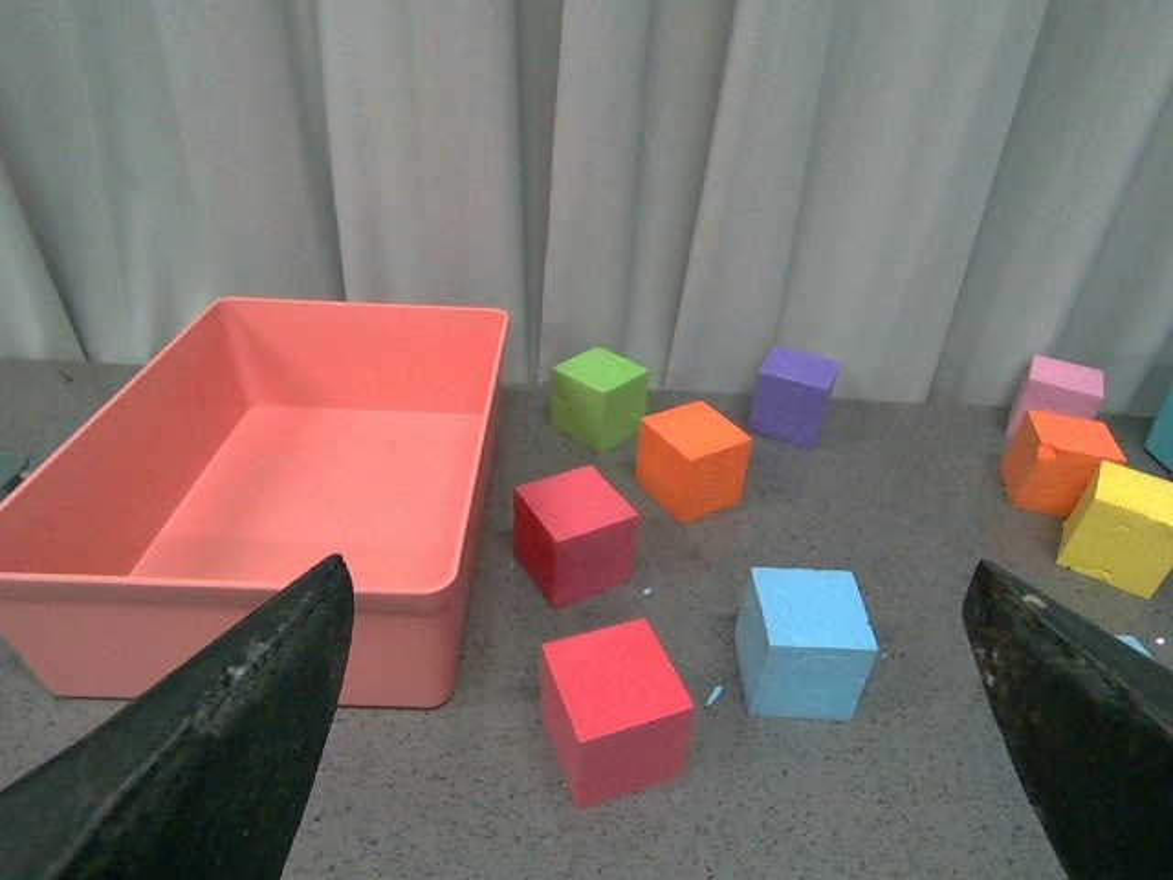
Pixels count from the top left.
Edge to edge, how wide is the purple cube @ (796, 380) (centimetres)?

6.3 cm or so.

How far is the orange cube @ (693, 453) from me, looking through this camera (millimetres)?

It's roughly 537 mm from the lens.

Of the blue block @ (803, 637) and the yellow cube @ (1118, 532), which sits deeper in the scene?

The yellow cube sits farther back.

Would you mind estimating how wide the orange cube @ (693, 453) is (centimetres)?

Around 8.7 cm, I'd say.

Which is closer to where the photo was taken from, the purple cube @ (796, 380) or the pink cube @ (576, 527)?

Pretty sure it's the pink cube.

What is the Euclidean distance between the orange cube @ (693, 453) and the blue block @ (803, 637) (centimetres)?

My estimate is 18.0 cm.

